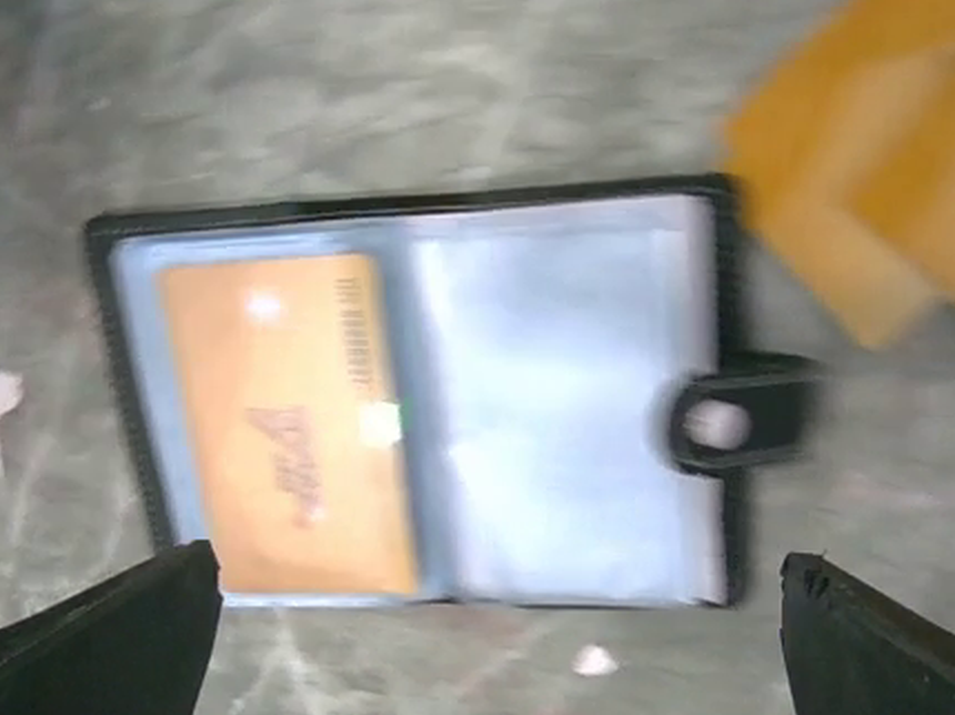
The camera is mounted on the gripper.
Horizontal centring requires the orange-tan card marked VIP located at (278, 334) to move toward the right.
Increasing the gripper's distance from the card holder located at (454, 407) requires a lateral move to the right.
